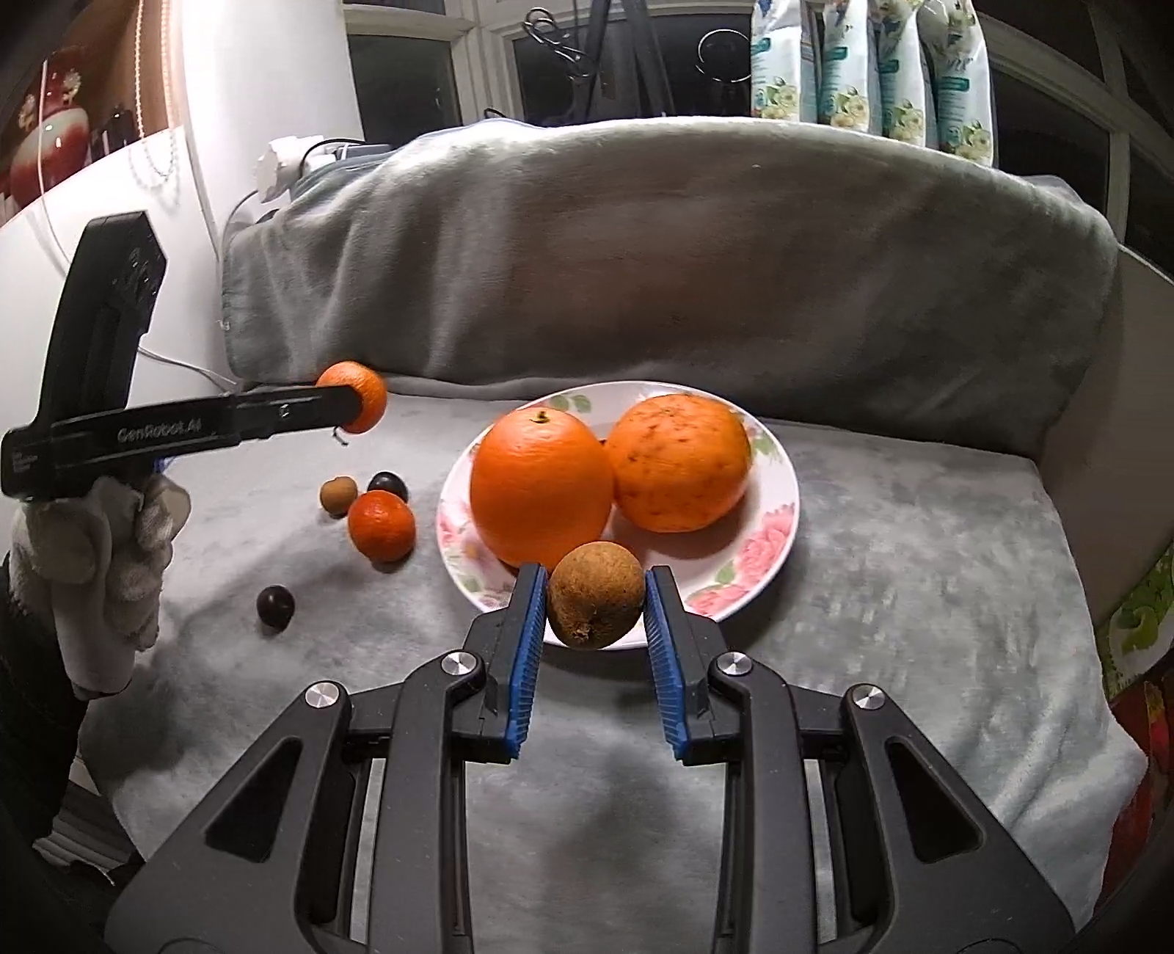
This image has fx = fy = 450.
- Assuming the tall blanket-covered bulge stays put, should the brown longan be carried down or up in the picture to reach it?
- Up.
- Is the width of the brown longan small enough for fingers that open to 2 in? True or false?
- True.
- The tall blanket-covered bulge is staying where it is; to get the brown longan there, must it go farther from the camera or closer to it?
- Farther.
